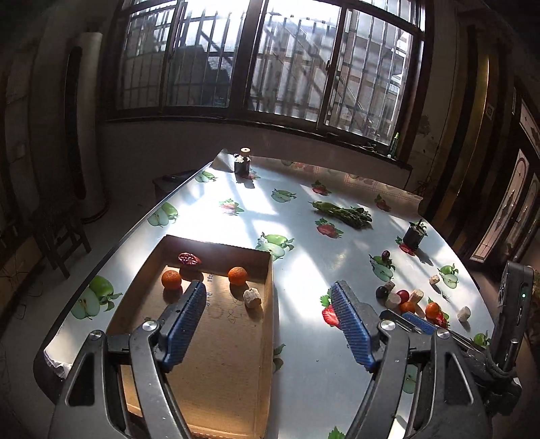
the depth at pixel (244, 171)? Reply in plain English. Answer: The camera is separated from pixel (244, 171) by 0.738 m.
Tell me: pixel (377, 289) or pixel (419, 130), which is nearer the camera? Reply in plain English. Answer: For pixel (377, 289) versus pixel (419, 130), closer to the camera is pixel (377, 289).
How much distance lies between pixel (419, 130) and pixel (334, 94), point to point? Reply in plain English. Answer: distance from pixel (419, 130) to pixel (334, 94) is roughly 0.700 m
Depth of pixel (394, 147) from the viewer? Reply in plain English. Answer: Pixel (394, 147) lies at roughly 1.287 m from the camera.
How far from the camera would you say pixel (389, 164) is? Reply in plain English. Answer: Pixel (389, 164) has a depth from the camera of 1.302 m.
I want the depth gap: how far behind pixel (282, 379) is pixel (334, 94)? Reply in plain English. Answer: The difference in camera distance, pixel (334, 94) minus pixel (282, 379), is 0.987 m.
